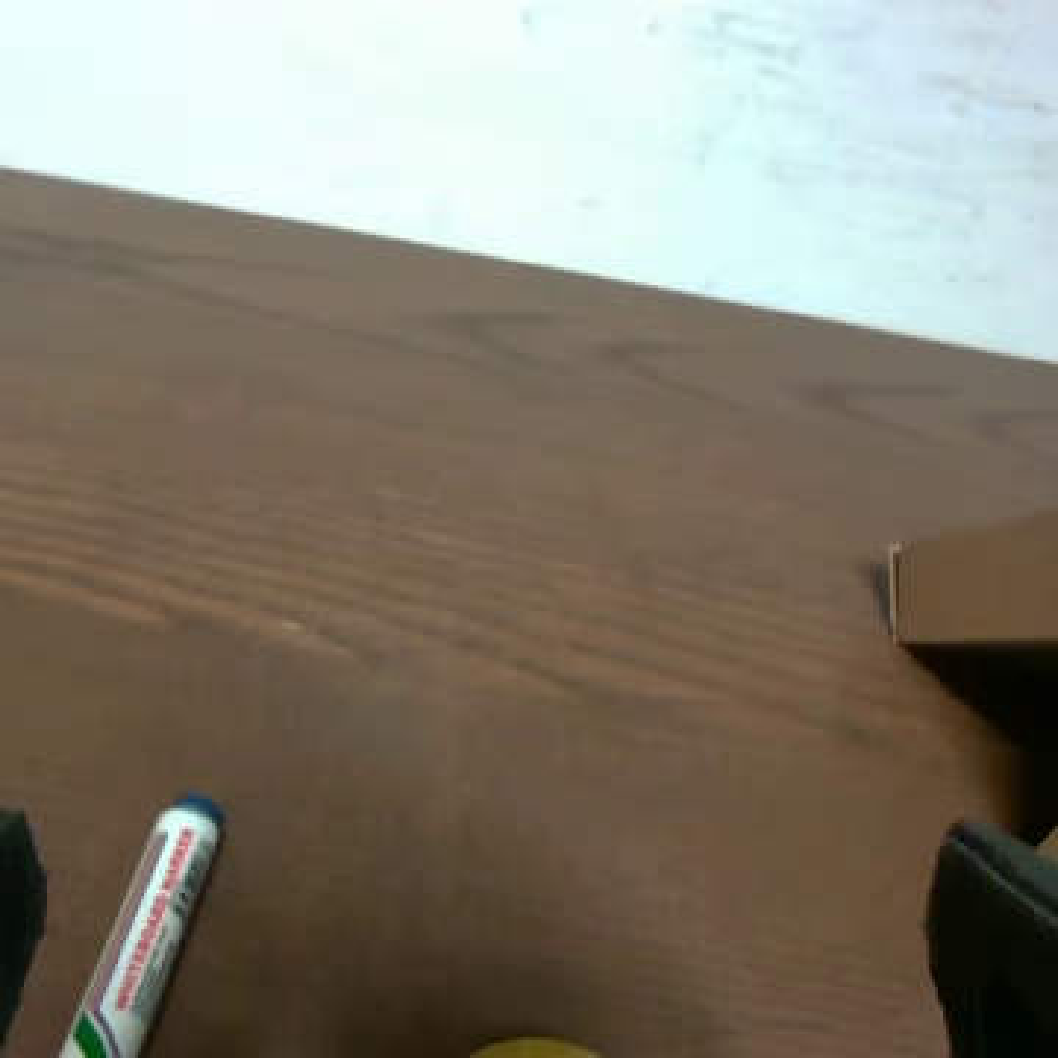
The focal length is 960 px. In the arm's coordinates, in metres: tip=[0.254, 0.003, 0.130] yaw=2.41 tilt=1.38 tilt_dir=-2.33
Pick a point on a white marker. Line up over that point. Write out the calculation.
White marker: pixel (127, 983)
Going straight down, the gripper lands: below the picture
Gap right in the picture: about -0.056 m
Gap up in the picture: about 0.049 m
Picture right, in the arm's axes = (cos(yaw), sin(yaw)) = (cos(2.41), sin(2.41)) = (-0.744, 0.668)
Picture up, in the arm's axes = (-sin(yaw), cos(yaw)) = (-0.668, -0.744)
Move = gap right * picture right + gap up * picture up = -0.056 * (-0.744, 0.668) + 0.049 * (-0.668, -0.744) = (0.009, -0.074) m
Target = tip + move = (0.254, 0.003) + (0.009, -0.074) = (0.263, -0.071) m
Length of the move = sqrt(0.009^2 + (-0.074)^2) = 0.075 m
Lined up to begin with (within 0.02 m)? 0.075 >= 0.02, so no
